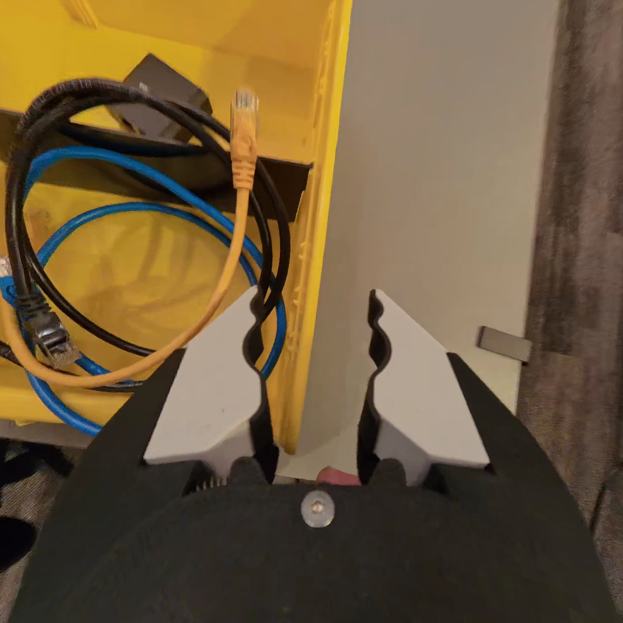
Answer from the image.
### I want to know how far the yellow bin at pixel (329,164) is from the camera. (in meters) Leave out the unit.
0.121

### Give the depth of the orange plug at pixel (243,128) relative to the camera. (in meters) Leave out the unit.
0.126

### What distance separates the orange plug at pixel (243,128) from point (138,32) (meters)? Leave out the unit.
0.195

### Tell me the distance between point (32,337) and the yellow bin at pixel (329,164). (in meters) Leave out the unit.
0.171

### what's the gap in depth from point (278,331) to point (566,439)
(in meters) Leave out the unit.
0.801

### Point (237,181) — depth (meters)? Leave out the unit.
0.135

